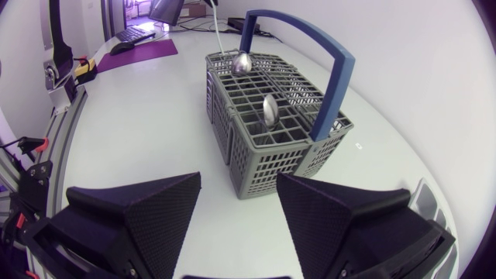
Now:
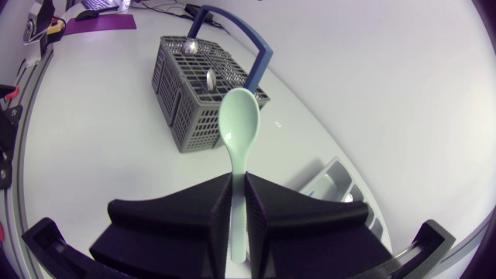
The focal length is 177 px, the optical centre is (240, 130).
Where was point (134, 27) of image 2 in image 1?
[175, 52]
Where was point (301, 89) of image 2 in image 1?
[373, 94]
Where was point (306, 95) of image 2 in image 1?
[380, 101]
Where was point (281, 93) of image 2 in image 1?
[355, 103]
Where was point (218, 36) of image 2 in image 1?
[273, 47]
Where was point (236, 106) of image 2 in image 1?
moved
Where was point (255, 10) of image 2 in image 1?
[303, 11]
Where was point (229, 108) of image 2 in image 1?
moved
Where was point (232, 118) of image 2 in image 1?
moved
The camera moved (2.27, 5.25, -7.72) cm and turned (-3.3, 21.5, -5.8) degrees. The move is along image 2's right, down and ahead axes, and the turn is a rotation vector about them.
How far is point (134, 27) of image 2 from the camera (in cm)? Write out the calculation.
Match in image 1: (175, 52)
Lens distortion: too large to triangulate
Estimated depth ≈ 53.2 cm
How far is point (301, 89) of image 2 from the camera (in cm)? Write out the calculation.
Match in image 1: (373, 94)
Lens distortion: too large to triangulate
Estimated depth ≈ 70.9 cm
